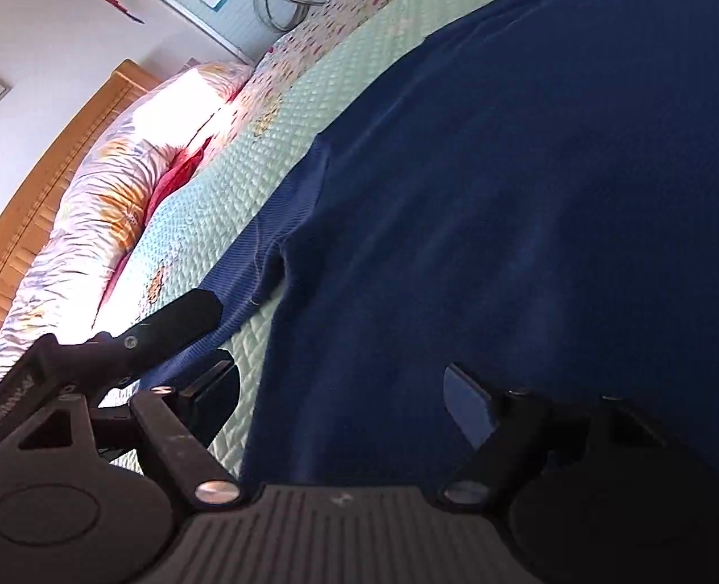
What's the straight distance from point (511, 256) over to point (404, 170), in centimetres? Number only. 12.7
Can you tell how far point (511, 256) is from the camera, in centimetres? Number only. 19.0
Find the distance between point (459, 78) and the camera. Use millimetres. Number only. 295
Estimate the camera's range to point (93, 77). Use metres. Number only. 1.511
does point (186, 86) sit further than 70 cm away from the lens yes
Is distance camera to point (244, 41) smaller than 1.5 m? no
